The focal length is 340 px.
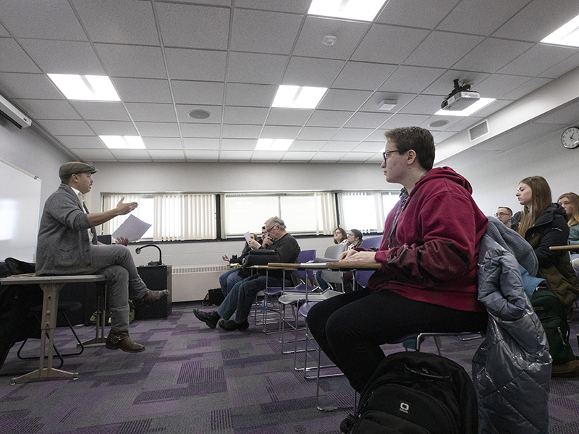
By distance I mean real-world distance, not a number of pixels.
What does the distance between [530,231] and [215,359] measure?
2446mm

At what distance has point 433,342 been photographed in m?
2.88

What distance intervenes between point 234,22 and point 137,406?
2849 mm

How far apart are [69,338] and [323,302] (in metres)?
3.39

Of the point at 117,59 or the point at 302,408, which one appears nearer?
the point at 302,408

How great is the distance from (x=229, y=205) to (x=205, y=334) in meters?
3.69

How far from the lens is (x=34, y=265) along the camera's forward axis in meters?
2.76

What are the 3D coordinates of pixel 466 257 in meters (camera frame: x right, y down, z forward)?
(0.53, 0.12, 1.00)

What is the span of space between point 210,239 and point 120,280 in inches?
162

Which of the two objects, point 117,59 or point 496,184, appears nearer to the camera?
point 117,59

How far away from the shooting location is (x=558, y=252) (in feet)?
7.05

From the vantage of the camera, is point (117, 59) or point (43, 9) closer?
point (43, 9)

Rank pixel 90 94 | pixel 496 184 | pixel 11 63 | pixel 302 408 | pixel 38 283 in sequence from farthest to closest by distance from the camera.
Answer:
1. pixel 496 184
2. pixel 90 94
3. pixel 11 63
4. pixel 38 283
5. pixel 302 408

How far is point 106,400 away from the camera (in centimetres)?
185

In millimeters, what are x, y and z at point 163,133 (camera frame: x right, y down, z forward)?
(-1889, -1255, 5171)

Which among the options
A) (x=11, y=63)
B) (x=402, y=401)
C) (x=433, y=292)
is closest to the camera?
(x=402, y=401)

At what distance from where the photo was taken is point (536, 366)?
0.93m

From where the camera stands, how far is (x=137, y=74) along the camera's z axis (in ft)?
11.8

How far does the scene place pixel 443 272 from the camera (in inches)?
39.2

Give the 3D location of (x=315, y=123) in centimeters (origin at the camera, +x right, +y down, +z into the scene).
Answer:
(40, -139, 503)

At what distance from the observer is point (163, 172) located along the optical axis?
656 cm

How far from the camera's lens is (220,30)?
2966 millimetres

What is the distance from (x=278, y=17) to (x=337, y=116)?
214 cm
